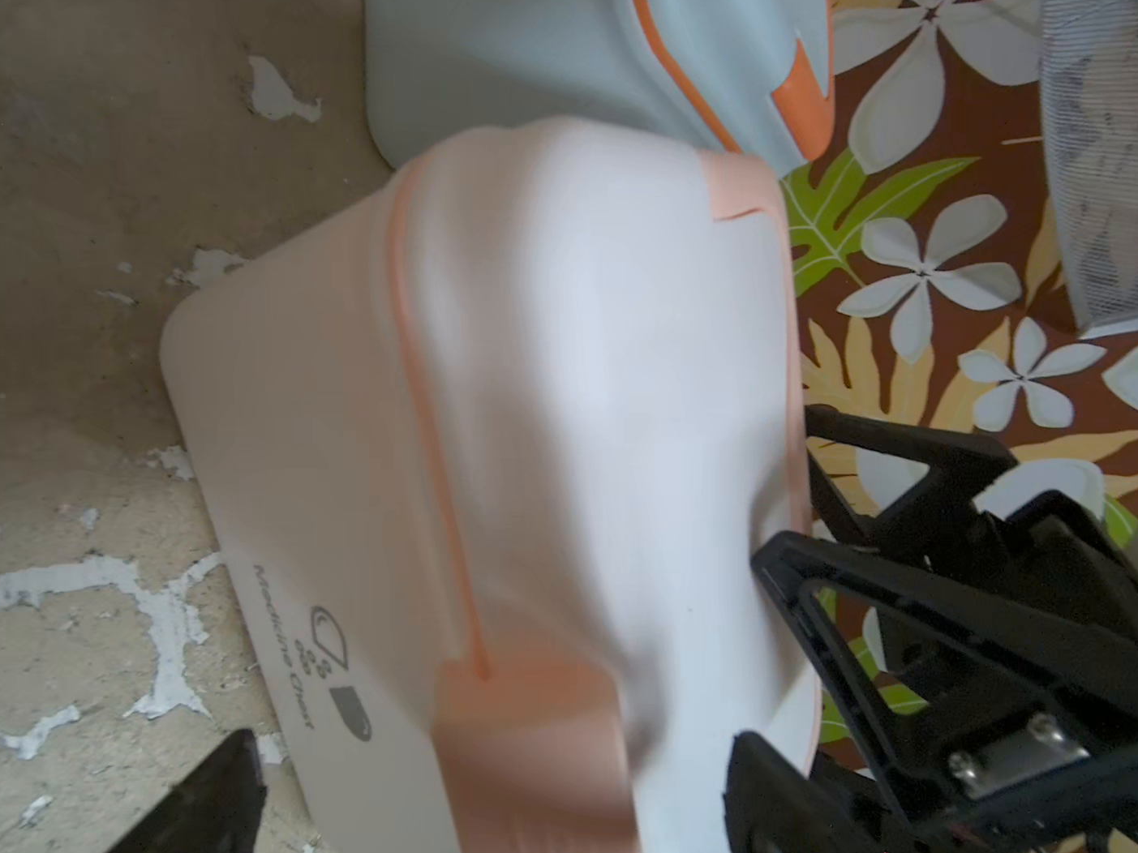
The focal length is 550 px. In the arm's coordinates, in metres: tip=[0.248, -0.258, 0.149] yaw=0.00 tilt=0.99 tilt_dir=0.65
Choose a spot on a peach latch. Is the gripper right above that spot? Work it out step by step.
Peach latch: pixel (529, 786)
Going straight down, the gripper lands at: (496, 765)
Gap right in the picture: about 0.004 m
Gap up in the picture: about -0.004 m
Picture right, in the arm's axes = (cos(yaw), sin(yaw)) = (cos(0.00), sin(0.00)) = (1.000, 0.000)
Picture up, in the arm's axes = (-sin(yaw), cos(yaw)) = (0.000, 1.000)
Move = gap right * picture right + gap up * picture up = 0.004 * (1.000, 0.000) + (-0.004) * (0.000, 1.000) = (0.004, -0.004) m
Target = tip + move = (0.248, -0.258) + (0.004, -0.004) = (0.252, -0.262) m
Distance to move = sqrt(0.004^2 + (-0.004)^2) = 0.006 m
Lined up (within 0.02 m)? 0.006 < 0.02, so yes
